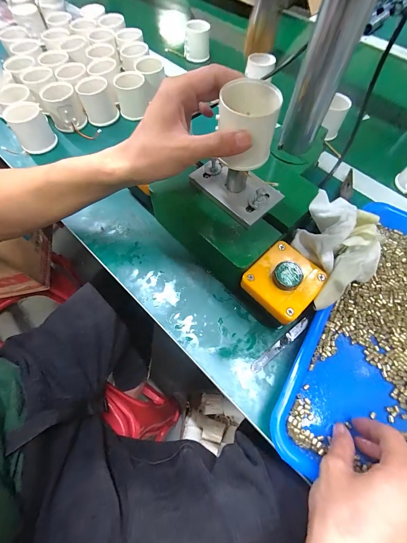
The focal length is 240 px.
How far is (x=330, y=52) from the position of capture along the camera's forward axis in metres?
0.230

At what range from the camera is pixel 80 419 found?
0.381 meters

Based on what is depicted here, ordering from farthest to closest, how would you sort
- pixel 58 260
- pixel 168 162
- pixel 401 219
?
pixel 58 260 → pixel 401 219 → pixel 168 162

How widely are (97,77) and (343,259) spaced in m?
0.474

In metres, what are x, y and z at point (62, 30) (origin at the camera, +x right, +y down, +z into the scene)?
(-0.271, -0.463, 0.471)

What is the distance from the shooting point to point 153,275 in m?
0.317

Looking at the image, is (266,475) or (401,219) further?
(401,219)

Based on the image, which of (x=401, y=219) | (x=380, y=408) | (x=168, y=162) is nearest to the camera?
(x=168, y=162)

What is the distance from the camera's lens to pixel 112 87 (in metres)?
0.408

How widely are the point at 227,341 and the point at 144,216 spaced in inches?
8.35

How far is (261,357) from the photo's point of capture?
271 millimetres

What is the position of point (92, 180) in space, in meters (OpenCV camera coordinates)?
(-0.111, -0.091, 0.245)

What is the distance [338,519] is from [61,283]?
1.010 metres

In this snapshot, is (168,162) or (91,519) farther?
(91,519)

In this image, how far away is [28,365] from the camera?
0.395 m

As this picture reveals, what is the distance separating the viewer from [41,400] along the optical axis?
362 millimetres

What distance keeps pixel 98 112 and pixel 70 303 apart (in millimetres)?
379

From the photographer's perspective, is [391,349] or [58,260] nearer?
[391,349]

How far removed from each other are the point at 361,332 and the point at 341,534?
7.33 inches

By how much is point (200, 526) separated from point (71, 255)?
122.4cm

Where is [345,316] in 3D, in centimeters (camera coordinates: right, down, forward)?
(16.6, 5.2, 28.4)

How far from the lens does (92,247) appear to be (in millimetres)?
331

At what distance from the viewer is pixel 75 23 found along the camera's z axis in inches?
18.59
